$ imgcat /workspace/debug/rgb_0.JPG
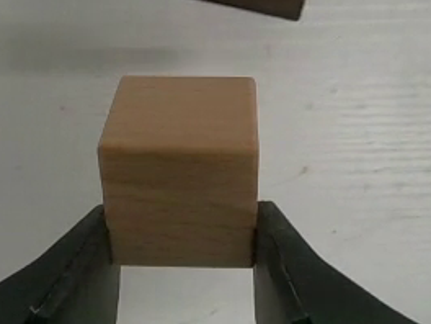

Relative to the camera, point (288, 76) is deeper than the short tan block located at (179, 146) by 6.0 centimeters.
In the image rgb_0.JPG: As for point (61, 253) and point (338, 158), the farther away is point (338, 158).
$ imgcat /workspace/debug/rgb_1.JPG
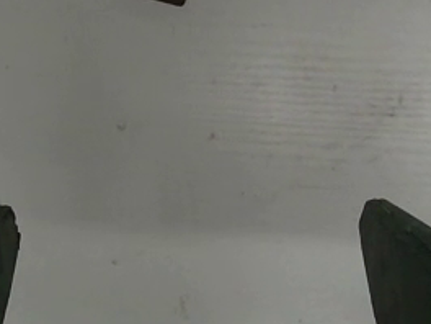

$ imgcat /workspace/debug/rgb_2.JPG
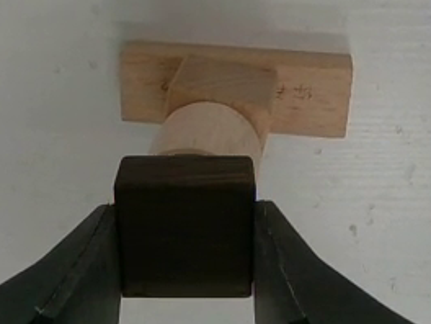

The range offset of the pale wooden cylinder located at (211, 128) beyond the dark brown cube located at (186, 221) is 2.7 centimeters.
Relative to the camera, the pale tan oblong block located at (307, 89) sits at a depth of 20.4 centimeters.
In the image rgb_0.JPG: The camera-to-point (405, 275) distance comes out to 22.3 centimeters.
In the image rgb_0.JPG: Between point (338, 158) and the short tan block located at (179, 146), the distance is 8.7 centimeters.
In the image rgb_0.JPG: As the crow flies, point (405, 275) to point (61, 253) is 14.7 centimeters.
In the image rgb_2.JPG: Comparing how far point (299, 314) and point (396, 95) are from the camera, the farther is point (396, 95).
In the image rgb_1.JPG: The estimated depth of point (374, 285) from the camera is 14.0 centimeters.
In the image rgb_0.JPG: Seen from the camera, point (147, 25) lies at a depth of 17.7 centimeters.
